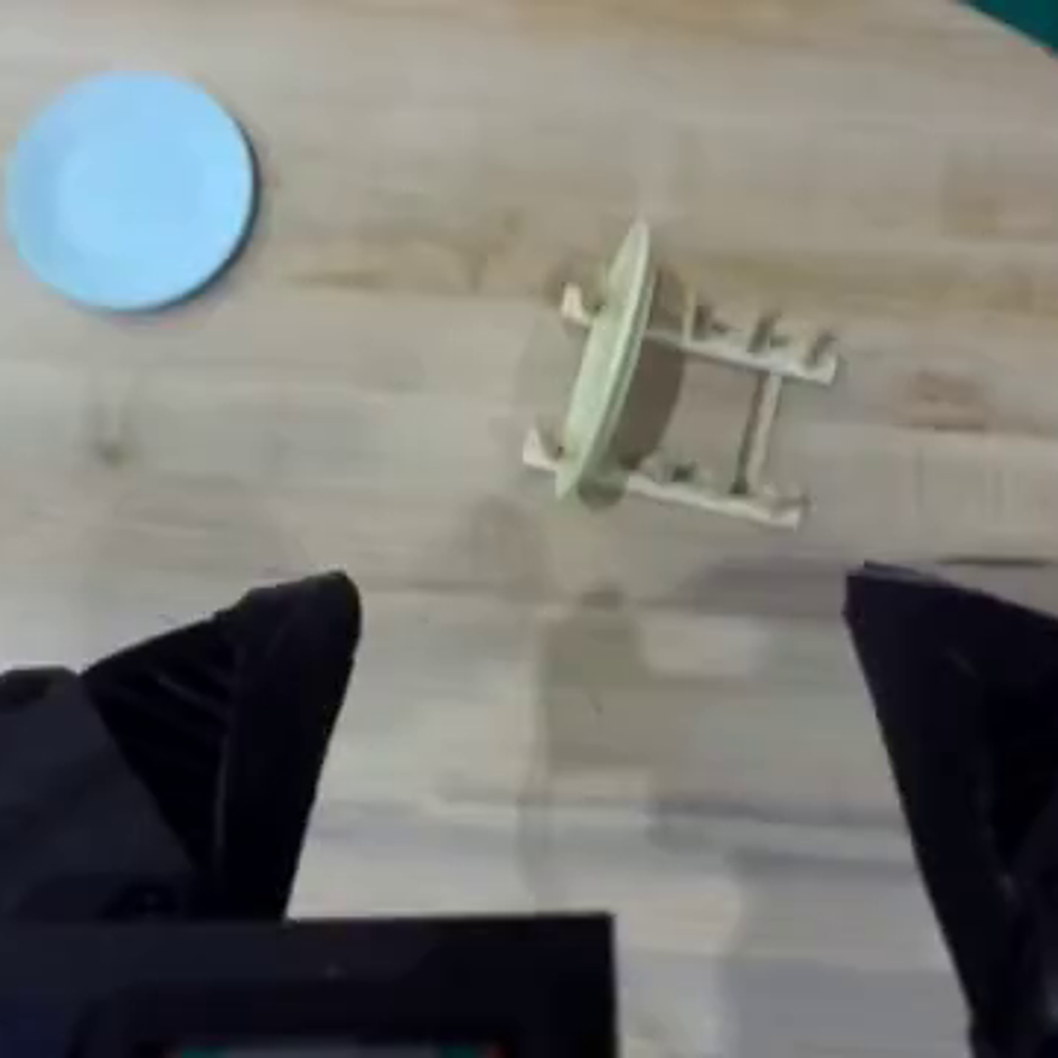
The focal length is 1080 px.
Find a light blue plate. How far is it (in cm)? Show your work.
Pixel: (133, 163)
Edge pixels: (7, 192), (254, 192)
Size in pixels = 254 − 7 = 247 px
Real size ≈ 11.6 cm
Depth = focal length × real size ÷ size in pixels = 1080 × 11.6 ÷ 247 = 50.7 cm
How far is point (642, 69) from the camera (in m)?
0.510
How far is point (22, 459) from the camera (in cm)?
49.5
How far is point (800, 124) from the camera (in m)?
0.506
